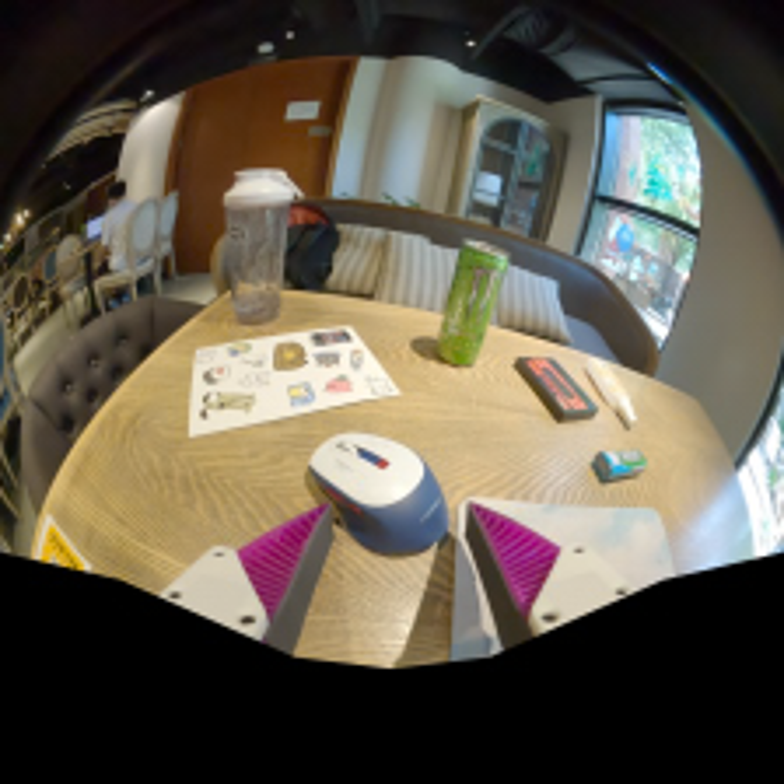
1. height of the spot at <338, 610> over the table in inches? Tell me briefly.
The spot at <338, 610> is 0.0 in above the table.
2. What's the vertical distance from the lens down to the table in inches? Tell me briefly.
The lens's height over the table is 8.0 in.
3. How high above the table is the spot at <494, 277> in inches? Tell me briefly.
Relative to the table, the height of the spot at <494, 277> is 4.8 in.
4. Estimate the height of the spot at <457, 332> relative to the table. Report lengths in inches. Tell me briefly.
Relative to the table, the height of the spot at <457, 332> is 1.8 in.
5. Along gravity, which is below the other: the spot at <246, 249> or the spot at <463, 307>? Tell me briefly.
The one that's lower is the spot at <463, 307>.
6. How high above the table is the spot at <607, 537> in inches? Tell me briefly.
Measured up from the table, the spot at <607, 537> is at 0.0 in.
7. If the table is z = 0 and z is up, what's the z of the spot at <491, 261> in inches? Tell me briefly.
Relative to the table, the height of the spot at <491, 261> is 5.5 in.
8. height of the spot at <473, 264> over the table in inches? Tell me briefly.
The spot at <473, 264> is 5.1 in above the table.
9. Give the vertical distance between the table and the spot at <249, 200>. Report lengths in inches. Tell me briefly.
Measured up from the table, the spot at <249, 200> is at 6.9 in.
